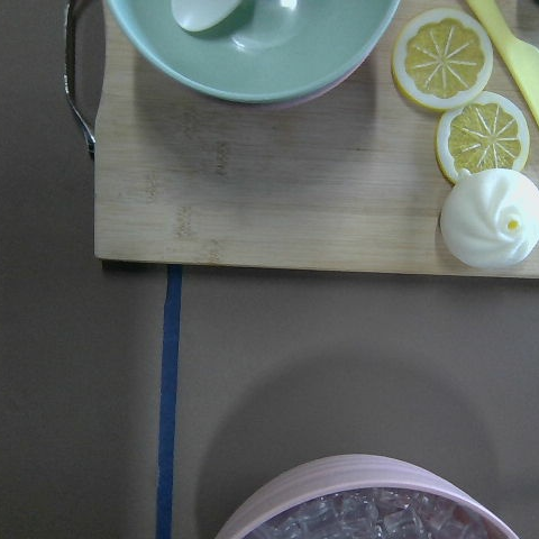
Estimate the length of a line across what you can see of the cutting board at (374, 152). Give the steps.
True span ~ 13.2 cm
Endpoints: (372, 271), (376, 48)
Span in the image = sqrt((376 - 372)**2 + (271 - 48)**2) = 223 px
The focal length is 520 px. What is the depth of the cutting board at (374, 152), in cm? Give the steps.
Distance from the camera = focal length * true span / span in the image = 520 * 13.2 / 223 = 30.8 cm
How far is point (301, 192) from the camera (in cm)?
31.0
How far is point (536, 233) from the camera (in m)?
0.292
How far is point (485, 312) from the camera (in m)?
0.335
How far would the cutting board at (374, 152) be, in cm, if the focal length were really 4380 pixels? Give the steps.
Distance from the camera = focal length * true span / span in the image = 4380 * 13.2 / 223 = 259.3 cm
